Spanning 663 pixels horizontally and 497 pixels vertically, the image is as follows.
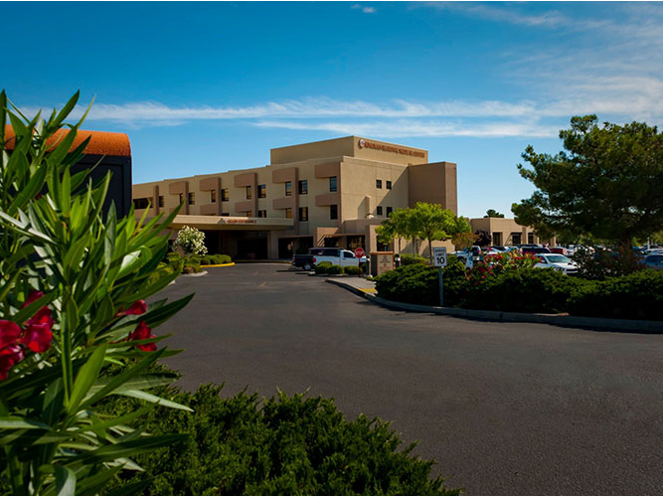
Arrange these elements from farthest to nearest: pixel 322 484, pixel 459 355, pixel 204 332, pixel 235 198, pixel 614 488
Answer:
pixel 235 198 → pixel 204 332 → pixel 459 355 → pixel 614 488 → pixel 322 484

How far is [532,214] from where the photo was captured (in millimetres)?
34201

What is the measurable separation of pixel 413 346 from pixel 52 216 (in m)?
8.48

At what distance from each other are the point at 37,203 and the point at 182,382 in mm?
5767

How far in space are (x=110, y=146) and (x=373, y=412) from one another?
4043 millimetres

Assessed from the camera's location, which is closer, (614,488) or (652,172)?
(614,488)

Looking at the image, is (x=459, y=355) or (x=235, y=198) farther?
(x=235, y=198)

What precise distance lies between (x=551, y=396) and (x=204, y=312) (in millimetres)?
11054

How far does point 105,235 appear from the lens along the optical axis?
2119 millimetres

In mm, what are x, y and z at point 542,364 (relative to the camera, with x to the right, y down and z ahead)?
(3217, 1770, 8341)

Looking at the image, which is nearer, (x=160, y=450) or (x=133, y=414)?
(x=133, y=414)

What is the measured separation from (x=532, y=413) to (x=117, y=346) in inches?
201

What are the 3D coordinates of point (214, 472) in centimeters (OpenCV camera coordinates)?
(-67, 128, 307)

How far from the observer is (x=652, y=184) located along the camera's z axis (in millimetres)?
30535

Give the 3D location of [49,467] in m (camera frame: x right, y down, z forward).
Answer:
(-1.00, 0.78, 1.90)

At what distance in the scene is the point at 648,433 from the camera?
539 centimetres

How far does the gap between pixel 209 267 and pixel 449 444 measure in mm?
42284

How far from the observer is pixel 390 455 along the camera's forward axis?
3.39 m

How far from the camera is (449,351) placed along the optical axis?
371 inches

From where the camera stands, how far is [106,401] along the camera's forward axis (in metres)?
4.25

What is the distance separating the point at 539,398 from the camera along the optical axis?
6608 mm

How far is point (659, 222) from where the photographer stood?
30910 millimetres

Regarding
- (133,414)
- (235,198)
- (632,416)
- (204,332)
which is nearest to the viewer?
(133,414)
